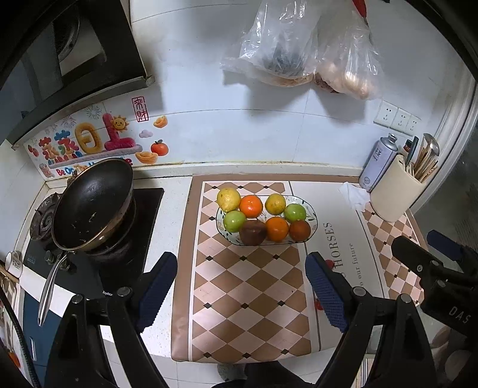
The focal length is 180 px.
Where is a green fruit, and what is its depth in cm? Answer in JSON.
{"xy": [234, 218], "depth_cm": 44.1}
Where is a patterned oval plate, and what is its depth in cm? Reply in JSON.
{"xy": [233, 237], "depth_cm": 45.4}
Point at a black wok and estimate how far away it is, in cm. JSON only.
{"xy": [92, 208], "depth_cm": 43.2}
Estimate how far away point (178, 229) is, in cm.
48.0
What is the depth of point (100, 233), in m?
0.296
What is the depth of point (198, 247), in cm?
44.9
